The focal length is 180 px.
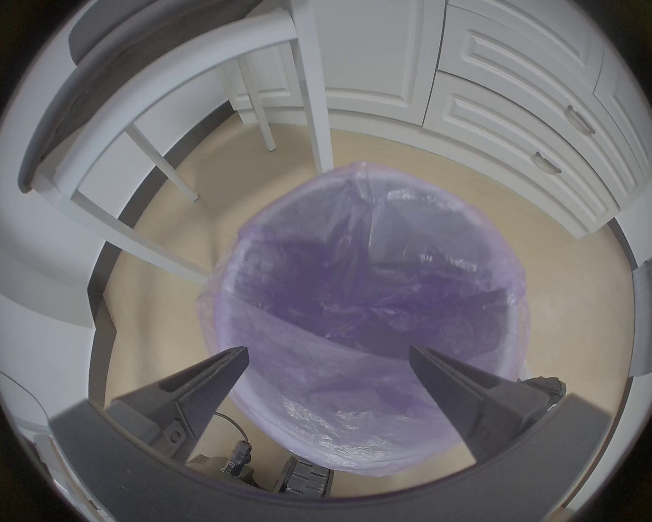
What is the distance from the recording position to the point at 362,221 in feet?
0.53

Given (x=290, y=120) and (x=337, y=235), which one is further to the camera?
(x=290, y=120)

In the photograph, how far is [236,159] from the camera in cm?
56.9

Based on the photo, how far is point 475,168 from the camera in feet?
1.39

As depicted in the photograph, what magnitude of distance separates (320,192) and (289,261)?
7.1 cm

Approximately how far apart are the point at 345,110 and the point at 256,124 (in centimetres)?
44.7

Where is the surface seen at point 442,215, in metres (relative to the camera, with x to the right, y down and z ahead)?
(0.102, -0.040, 0.133)

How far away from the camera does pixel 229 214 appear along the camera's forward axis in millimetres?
468

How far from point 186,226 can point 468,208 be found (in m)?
0.68

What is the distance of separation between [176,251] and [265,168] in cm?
39.4

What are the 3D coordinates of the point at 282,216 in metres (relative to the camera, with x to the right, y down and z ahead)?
(-0.038, -0.039, 0.149)

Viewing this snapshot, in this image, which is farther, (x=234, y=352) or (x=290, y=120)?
(x=290, y=120)

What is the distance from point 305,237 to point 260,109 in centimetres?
52.6

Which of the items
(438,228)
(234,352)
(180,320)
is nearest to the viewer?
(234,352)

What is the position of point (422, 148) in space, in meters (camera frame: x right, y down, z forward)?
(0.325, -0.375, 0.480)

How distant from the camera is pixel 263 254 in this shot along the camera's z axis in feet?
0.49

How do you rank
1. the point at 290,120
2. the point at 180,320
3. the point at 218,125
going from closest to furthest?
the point at 180,320, the point at 290,120, the point at 218,125

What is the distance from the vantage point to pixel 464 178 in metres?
0.42

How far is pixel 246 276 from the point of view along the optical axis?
0.14 metres

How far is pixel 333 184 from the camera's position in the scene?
14.7cm

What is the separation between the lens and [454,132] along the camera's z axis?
366 mm

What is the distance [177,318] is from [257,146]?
64.4 centimetres

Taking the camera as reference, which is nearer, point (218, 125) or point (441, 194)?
point (441, 194)
